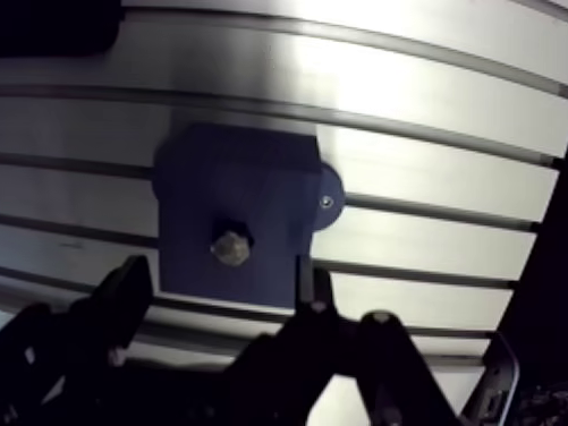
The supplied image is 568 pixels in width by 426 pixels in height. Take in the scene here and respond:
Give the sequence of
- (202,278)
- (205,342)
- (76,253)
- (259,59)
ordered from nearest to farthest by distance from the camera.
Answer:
(202,278)
(259,59)
(76,253)
(205,342)

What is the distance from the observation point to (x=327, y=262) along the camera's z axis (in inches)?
11.63

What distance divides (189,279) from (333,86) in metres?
0.13

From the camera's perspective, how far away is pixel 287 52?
0.23m

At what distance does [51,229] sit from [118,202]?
0.07 metres

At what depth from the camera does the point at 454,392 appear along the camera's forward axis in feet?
1.07

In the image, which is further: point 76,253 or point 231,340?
point 231,340

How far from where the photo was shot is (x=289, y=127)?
253 millimetres

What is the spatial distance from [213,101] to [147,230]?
0.323 ft

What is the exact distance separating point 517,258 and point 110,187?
291mm

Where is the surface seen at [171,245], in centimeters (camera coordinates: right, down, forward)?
(-5.5, 1.6, 20.7)

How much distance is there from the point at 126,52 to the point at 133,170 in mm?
78

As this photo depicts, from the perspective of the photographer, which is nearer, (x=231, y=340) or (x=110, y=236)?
(x=110, y=236)

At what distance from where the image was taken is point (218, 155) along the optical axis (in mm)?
200

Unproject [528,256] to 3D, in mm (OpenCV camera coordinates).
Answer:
(184, 32, 288)

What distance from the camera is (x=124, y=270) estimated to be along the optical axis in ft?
0.49

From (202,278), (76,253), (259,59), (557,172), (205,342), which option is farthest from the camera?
(205,342)

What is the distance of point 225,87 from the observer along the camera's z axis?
9.58 inches

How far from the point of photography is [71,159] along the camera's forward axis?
0.27 meters

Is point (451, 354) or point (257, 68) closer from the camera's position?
point (257, 68)

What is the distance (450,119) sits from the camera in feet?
0.81

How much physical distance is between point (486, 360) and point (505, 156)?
0.18 meters

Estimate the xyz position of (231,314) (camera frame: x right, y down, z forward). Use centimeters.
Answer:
(-3.9, 7.5, 31.4)
